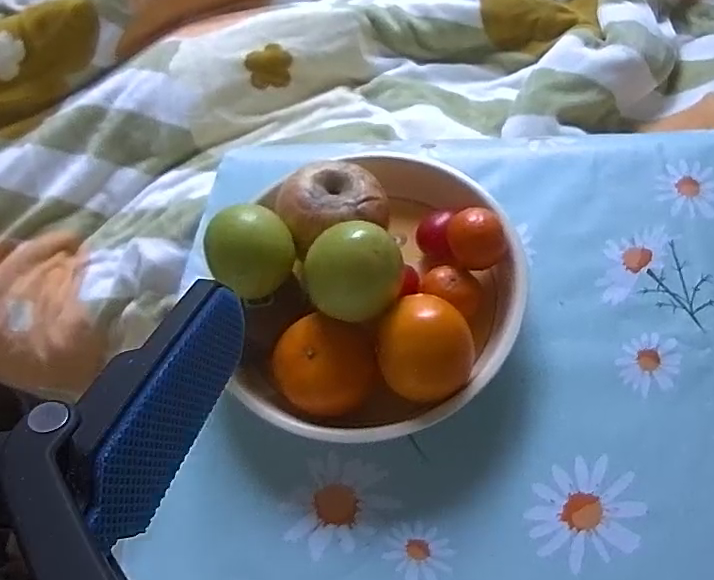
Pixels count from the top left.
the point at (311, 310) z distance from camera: 38.2 cm.
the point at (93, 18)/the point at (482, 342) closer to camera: The point at (482, 342).
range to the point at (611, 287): 36.8 cm.
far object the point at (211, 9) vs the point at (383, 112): The point at (211, 9).
